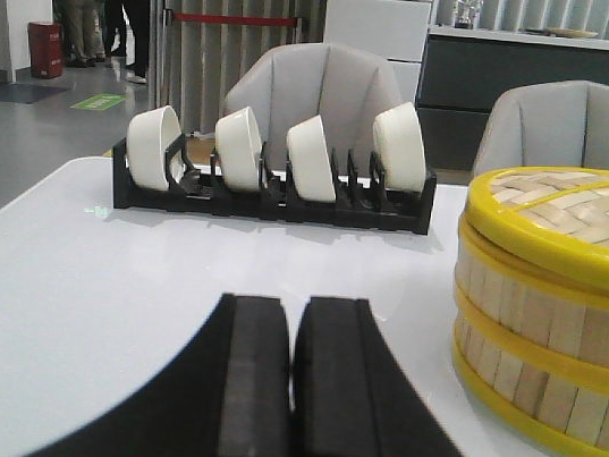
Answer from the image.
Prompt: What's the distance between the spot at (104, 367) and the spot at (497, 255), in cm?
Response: 29.3cm

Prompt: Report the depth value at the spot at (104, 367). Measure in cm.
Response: 41.6cm

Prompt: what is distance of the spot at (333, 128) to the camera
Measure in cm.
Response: 152.5cm

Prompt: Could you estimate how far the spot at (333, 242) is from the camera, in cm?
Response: 67.1cm

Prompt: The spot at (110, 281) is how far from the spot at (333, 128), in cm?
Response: 107.9cm

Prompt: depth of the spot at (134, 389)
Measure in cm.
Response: 39.7cm

